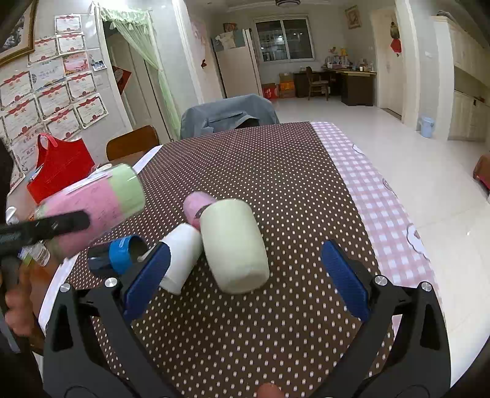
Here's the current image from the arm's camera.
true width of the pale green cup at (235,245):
7 centimetres.
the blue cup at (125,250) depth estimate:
22 centimetres.
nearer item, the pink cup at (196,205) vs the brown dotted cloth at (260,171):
The pink cup.
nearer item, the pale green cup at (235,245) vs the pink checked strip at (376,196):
The pale green cup.
